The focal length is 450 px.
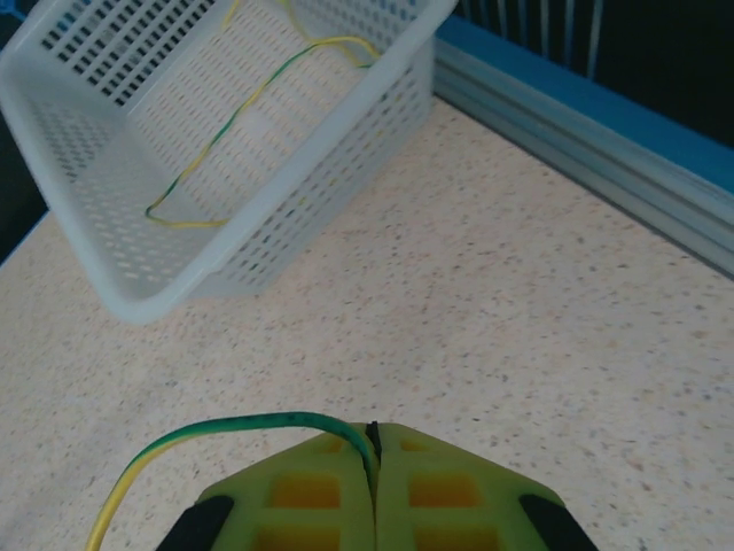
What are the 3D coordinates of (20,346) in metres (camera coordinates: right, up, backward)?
(-0.336, -0.064, -0.428)

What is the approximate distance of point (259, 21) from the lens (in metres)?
0.418

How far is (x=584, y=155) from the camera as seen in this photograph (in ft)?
0.898

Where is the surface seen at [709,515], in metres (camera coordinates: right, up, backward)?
(0.155, -0.107, -0.202)

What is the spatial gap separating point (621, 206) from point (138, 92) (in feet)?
1.457

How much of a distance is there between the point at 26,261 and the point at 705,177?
0.587m

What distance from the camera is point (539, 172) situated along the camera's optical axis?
28.1 centimetres

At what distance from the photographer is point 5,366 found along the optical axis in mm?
428

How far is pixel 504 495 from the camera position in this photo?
63 millimetres

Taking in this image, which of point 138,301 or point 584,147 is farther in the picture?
point 584,147

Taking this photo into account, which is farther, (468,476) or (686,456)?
(686,456)

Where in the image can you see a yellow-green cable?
(243,107)

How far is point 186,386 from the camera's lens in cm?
33.8

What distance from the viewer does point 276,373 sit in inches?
12.24

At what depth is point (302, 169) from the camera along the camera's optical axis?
0.718ft

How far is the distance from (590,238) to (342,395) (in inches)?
6.98

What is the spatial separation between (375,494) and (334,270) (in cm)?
25.7

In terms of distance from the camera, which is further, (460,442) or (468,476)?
(460,442)
